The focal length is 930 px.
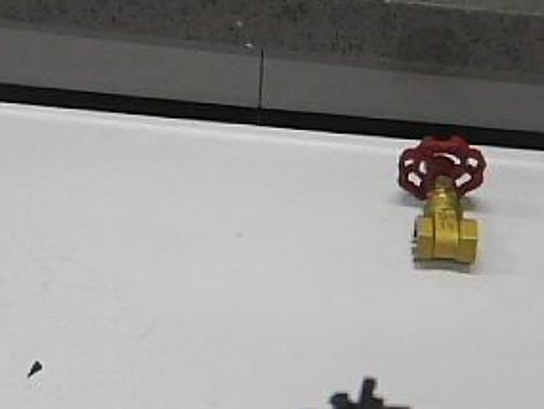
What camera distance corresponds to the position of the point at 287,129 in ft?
2.05

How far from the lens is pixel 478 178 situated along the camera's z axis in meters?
0.55

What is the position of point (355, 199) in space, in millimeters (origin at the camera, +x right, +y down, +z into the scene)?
(51, -3, 562)

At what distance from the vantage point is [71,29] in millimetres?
600

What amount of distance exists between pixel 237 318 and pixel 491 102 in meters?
0.24

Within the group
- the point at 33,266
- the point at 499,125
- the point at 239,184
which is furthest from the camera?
the point at 499,125

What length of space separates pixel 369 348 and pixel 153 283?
0.12 m

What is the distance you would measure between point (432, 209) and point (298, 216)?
7.9cm

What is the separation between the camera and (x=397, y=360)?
17.96 inches

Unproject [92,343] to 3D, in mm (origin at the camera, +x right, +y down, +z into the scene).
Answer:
(-86, 67, 458)

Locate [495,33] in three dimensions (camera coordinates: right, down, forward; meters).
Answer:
(0.136, -0.104, 0.569)

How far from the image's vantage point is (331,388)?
0.44 metres

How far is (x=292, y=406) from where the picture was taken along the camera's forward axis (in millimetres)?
431

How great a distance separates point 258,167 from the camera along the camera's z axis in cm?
58.6

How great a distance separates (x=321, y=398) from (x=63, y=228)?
0.18 meters

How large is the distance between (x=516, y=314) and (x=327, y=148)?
0.590 ft

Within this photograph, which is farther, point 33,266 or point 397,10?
point 397,10

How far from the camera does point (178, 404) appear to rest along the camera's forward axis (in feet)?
1.41

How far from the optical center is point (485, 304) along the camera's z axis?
0.49 metres

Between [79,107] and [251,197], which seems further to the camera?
[79,107]

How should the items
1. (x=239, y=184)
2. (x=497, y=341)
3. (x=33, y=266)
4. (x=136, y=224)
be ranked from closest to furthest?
(x=497, y=341) → (x=33, y=266) → (x=136, y=224) → (x=239, y=184)

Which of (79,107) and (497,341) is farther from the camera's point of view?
(79,107)

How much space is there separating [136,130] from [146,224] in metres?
0.10
